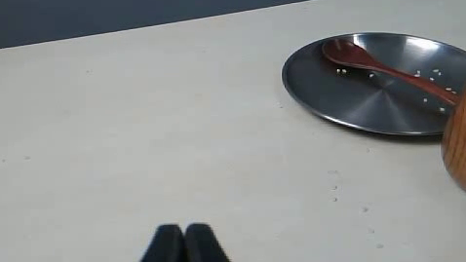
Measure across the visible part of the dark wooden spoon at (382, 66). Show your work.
True size: about 13.5 cm
Edges: (322, 45), (443, 88)
Apparent size = sqrt((443 - 322)^2 + (88 - 45)^2) = 128 px
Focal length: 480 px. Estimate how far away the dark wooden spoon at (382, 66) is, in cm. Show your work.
Depth = focal length * true size / apparent size = 480 * 13.5 / 128 = 50.6 cm
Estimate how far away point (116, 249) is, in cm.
34.3
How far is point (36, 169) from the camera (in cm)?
42.6
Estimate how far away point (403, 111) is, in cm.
45.4
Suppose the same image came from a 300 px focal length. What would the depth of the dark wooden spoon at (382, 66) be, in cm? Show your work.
Depth = focal length * true size / apparent size = 300 * 13.5 / 128 = 31.6 cm
